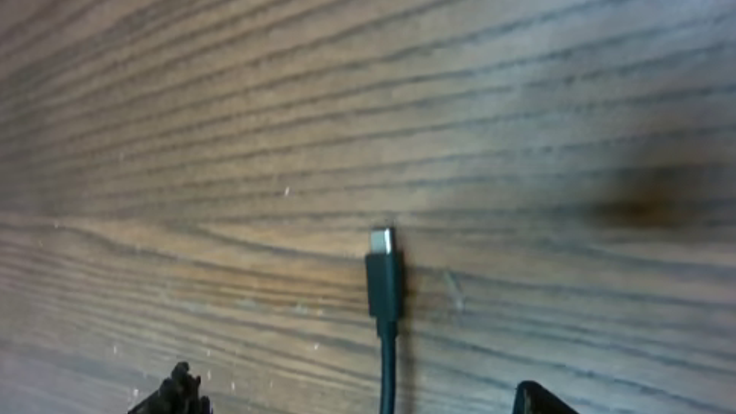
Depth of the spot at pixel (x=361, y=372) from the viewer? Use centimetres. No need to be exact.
17 cm
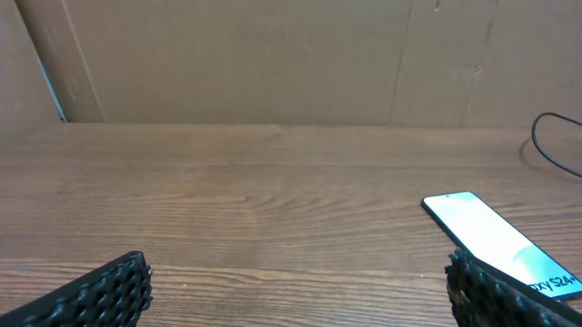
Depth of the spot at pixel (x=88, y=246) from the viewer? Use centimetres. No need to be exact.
33 cm
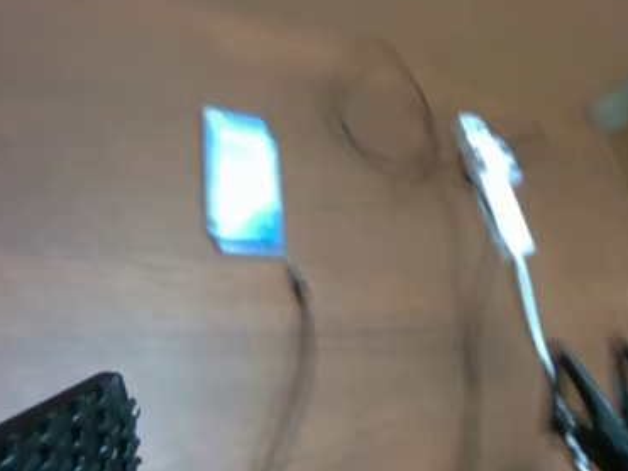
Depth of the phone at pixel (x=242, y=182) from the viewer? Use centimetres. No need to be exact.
61 cm
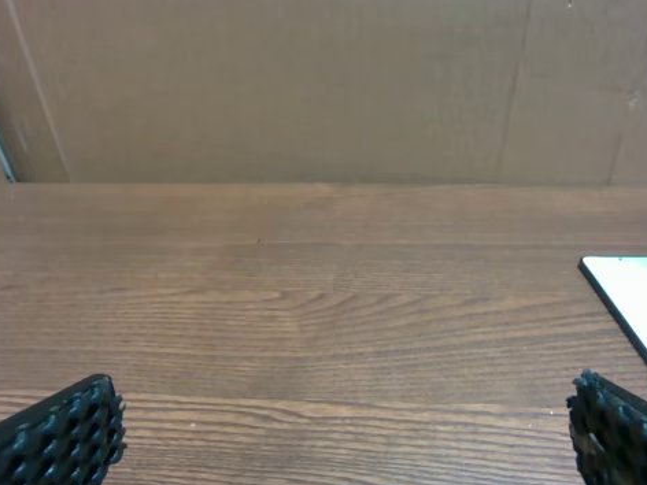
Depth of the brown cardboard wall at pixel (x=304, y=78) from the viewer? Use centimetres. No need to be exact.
56 cm
